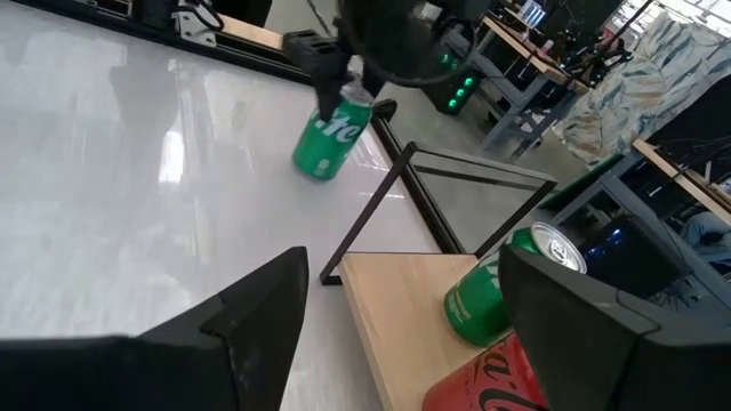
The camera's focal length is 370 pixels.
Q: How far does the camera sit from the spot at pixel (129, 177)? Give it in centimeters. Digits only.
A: 35.6
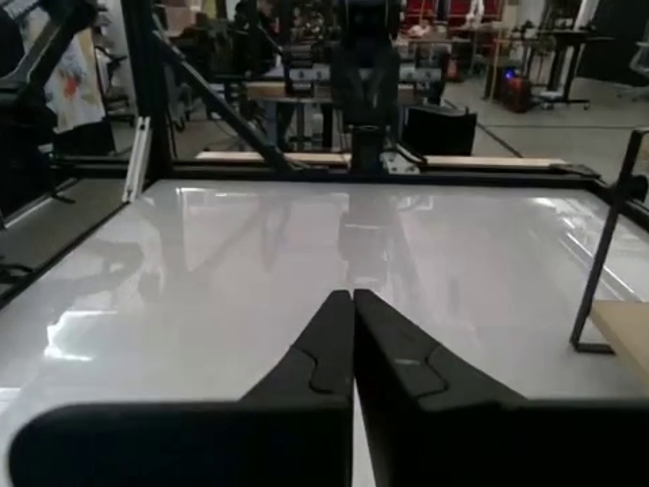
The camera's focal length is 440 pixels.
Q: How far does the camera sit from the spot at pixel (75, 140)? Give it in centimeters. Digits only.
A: 317.8
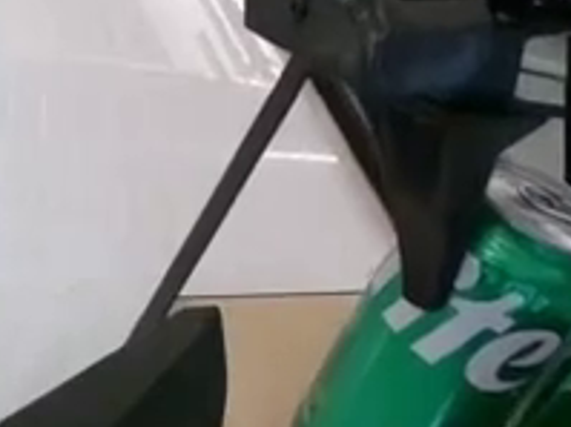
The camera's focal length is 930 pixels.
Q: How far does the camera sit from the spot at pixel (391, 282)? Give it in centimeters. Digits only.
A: 28.9
